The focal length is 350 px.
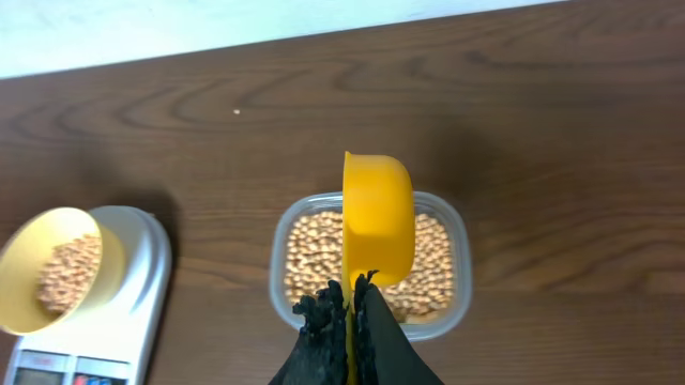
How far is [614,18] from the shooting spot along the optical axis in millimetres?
409

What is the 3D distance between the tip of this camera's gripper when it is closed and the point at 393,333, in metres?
0.029

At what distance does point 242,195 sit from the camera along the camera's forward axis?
1.357 ft

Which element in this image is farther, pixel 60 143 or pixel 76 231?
pixel 60 143

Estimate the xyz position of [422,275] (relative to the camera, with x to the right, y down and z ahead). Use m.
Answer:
(0.069, 0.071, 0.290)

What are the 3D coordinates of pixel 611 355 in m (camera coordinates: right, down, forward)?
(0.225, 0.136, 0.284)

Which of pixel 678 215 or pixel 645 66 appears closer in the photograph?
pixel 678 215

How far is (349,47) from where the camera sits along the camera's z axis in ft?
1.549

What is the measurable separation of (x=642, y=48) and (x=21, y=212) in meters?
0.806

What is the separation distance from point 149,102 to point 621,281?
60.5cm

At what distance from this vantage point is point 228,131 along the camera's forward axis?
1.497 ft

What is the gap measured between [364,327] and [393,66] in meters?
0.423

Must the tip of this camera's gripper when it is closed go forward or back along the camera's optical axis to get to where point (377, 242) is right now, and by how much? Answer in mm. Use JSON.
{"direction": "forward", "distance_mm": 40}

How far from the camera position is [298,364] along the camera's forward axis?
6.2 cm

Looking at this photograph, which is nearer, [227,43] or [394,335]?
[394,335]

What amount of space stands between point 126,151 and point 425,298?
0.439 m

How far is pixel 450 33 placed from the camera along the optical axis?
448 mm

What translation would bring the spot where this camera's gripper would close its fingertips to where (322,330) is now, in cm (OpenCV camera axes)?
(-0.3, -0.5, -2.1)

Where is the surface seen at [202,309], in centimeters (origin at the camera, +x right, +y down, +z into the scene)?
(-14.5, 12.7, 36.8)

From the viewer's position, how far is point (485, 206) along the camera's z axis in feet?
1.157

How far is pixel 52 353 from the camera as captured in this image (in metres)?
0.360

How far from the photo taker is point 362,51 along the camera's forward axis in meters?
0.464

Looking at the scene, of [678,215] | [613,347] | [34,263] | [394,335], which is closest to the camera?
[394,335]

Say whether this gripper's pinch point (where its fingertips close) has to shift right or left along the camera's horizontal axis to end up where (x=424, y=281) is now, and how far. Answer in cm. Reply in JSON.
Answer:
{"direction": "right", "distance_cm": 7.1}

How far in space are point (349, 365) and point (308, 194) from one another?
338 mm

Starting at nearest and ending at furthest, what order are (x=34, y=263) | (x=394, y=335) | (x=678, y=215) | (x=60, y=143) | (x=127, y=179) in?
(x=394, y=335), (x=678, y=215), (x=34, y=263), (x=127, y=179), (x=60, y=143)

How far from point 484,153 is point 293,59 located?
28.4 centimetres
